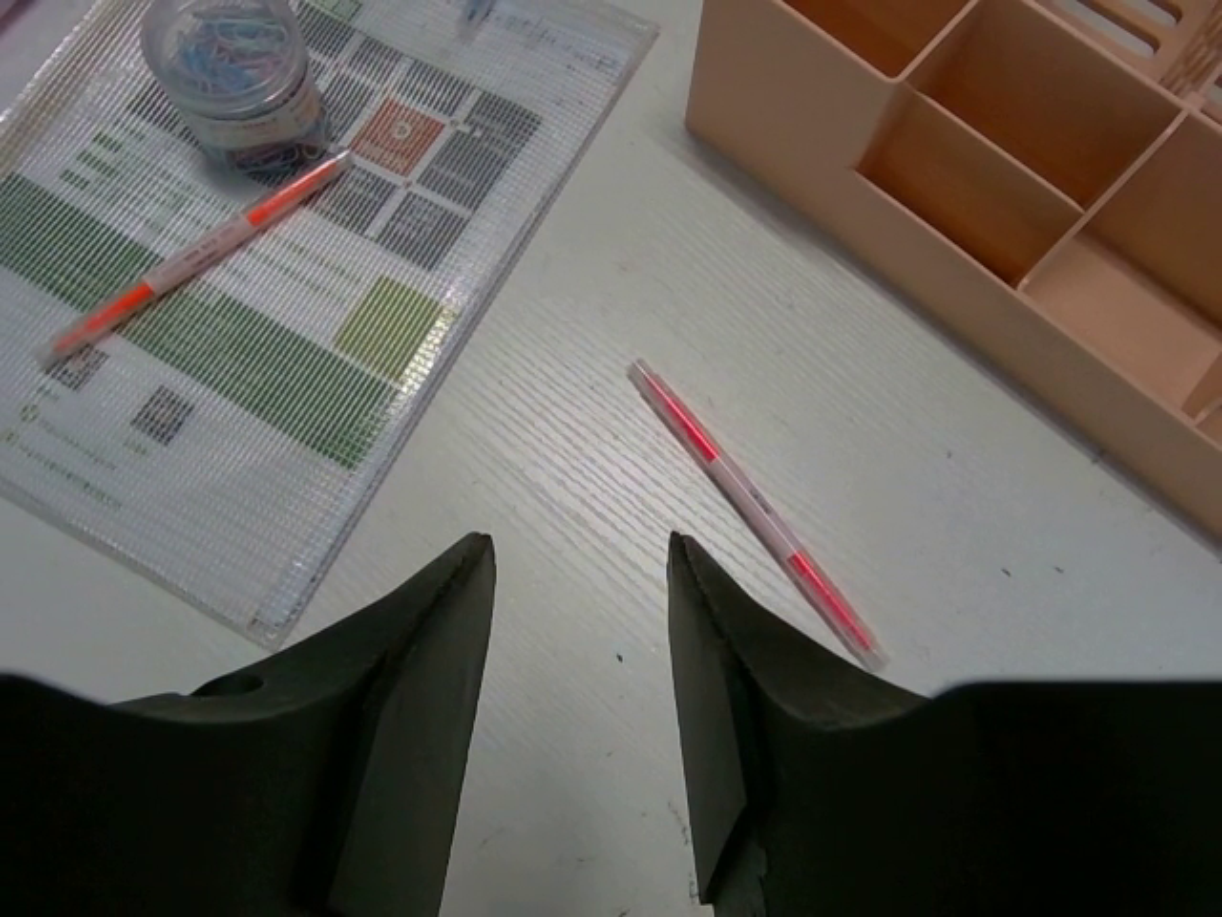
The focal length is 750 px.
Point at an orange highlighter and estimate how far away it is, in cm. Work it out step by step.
Location: (287, 199)
Edges: (38, 360), (350, 159)
Apparent size = √((350 - 38)² + (360 - 159)²) = 371 px
Physical size ≈ 15.4 cm
Distance from the camera = focal length × physical size / apparent size = 750 × 15.4 / 371 = 31.1 cm
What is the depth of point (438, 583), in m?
0.115
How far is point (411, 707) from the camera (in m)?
0.090
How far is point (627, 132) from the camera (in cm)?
34.6
